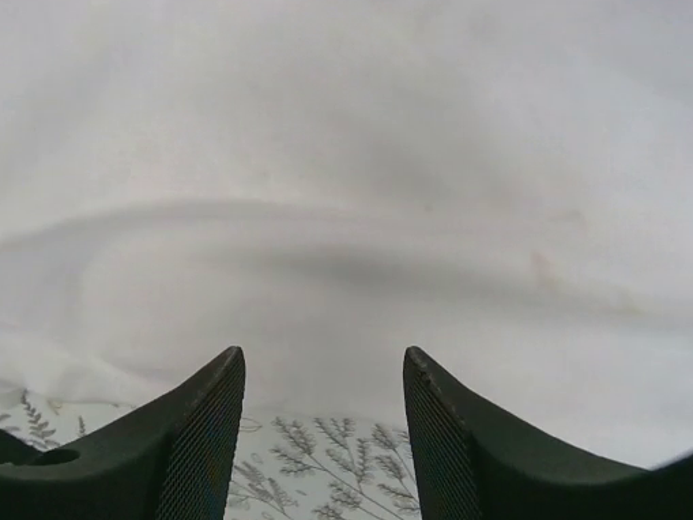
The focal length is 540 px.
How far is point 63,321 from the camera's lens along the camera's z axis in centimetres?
27.0

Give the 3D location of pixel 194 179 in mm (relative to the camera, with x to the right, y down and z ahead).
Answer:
(-67, -35, 235)

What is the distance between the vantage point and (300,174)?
0.740 ft

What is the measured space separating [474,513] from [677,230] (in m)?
0.17

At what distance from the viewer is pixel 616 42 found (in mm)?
192

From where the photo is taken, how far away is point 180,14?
0.713 feet

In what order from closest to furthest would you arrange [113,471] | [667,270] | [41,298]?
[113,471] → [667,270] → [41,298]

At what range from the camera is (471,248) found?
0.723ft

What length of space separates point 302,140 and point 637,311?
151 millimetres

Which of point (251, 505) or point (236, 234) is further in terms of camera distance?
point (251, 505)

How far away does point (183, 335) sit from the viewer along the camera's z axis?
0.26 meters

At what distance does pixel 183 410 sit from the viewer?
9.4cm

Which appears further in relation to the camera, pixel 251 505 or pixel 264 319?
pixel 251 505

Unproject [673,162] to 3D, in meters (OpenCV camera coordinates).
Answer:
(0.118, -0.035, 0.198)

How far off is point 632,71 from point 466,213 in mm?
75

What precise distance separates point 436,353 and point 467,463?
0.519ft

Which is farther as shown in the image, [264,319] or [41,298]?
[41,298]

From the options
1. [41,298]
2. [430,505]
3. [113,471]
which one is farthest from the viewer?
[41,298]

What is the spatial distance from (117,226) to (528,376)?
0.20m

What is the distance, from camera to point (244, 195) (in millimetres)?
233

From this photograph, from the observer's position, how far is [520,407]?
0.769 ft

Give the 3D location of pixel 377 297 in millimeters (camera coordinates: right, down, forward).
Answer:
(13, 16, 234)

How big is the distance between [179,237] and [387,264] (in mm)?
96
